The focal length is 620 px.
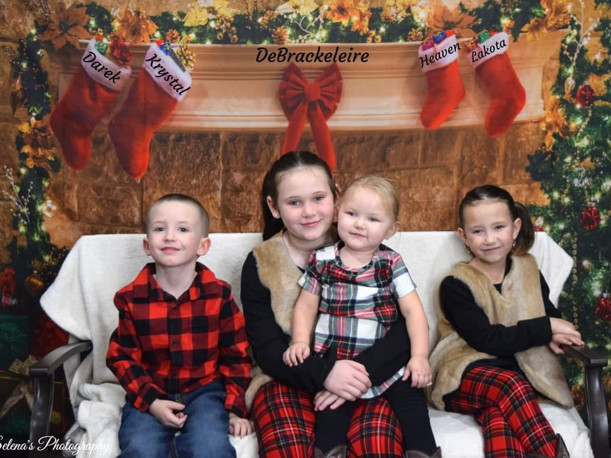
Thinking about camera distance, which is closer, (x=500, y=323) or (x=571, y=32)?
(x=500, y=323)

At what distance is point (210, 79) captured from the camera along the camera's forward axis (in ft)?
8.96

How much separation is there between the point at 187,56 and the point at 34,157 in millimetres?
820

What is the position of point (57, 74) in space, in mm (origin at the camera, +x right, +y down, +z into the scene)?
(-1086, -676, 2708)

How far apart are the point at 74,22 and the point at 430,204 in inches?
69.4

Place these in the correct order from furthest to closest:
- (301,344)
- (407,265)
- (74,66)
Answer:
(74,66)
(407,265)
(301,344)

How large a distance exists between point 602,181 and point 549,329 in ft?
3.73

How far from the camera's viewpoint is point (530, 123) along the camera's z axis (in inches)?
110

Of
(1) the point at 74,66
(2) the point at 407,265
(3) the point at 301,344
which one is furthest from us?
(1) the point at 74,66

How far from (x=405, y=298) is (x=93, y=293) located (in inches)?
42.5

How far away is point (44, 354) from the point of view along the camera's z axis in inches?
110

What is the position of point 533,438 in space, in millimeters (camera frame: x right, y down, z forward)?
(642, 589, 1750)

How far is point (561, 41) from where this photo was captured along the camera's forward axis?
277 centimetres

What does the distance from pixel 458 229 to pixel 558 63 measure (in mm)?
1114

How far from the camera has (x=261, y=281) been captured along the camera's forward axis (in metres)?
2.06

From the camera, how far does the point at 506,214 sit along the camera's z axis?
6.93 feet

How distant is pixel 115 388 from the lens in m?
2.08

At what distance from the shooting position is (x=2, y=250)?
110 inches

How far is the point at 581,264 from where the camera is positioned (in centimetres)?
288

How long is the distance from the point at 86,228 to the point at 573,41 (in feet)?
7.69

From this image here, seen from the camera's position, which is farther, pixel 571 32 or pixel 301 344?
pixel 571 32

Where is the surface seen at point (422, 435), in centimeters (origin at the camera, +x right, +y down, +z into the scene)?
(33, 58, 175)
